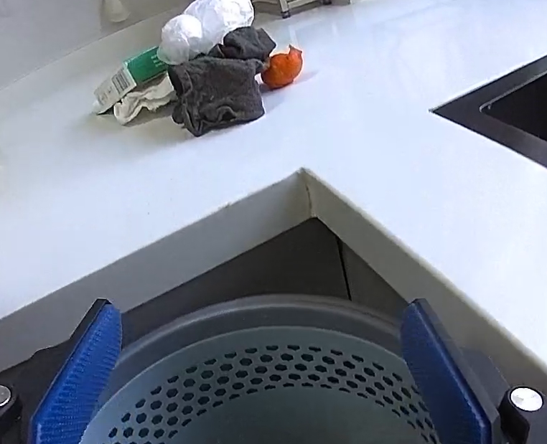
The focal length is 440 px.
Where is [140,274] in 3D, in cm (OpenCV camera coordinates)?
(-7.6, 3.0, 24.5)

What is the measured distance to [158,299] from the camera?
10.43 inches

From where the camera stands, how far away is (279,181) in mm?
254

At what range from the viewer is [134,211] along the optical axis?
0.875 feet

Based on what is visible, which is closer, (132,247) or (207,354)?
(132,247)

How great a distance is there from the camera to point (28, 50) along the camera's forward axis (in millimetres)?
632

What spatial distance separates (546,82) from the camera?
28.0 cm

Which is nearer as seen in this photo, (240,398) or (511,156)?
(511,156)

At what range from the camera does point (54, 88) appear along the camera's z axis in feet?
2.16

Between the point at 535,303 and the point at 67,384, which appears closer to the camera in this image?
the point at 67,384

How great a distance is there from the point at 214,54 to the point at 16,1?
516 mm

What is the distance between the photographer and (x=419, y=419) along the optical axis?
247 millimetres

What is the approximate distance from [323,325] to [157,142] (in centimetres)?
19.3

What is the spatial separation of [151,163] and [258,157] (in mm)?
88

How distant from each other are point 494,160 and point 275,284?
6.49 inches

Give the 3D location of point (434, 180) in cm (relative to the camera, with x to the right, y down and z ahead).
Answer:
(8.3, -2.1, 21.6)

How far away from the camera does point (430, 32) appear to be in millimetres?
394
